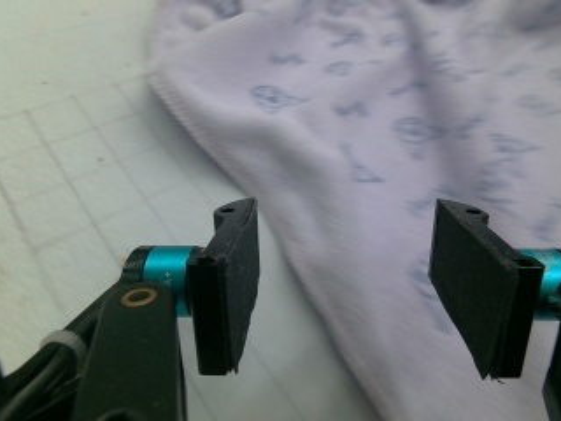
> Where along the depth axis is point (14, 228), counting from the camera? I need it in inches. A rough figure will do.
The camera is 6 in from point (14, 228).
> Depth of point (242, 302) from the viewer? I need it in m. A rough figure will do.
About 0.09 m from the camera.
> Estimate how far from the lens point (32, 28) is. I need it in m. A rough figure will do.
I'd estimate 0.21 m.
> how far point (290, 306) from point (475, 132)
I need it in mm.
145 mm
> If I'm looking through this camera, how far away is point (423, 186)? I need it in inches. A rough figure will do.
I'd say 7 in.
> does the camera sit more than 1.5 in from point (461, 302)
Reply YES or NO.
YES
